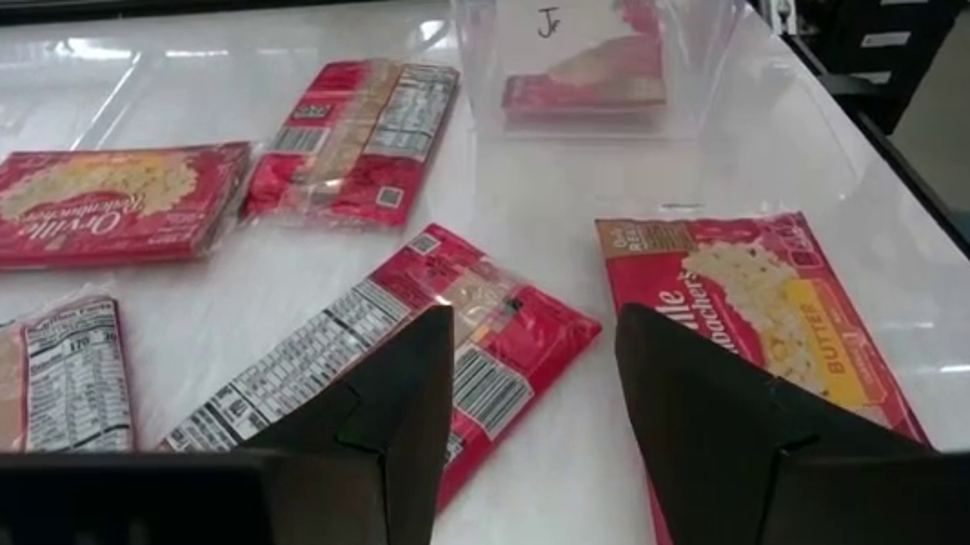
[INFO] shift to point the jaws at the popcorn bag at [24, 393] (metres; count left and up as positive): [0.204, -0.091]
[INFO] the red popcorn packet at [524, 336] offset from the jaw tips along pointing direction (metres): 0.127
[INFO] the popcorn bag at [24, 393] along-axis offset from the gripper tips (metres): 0.112
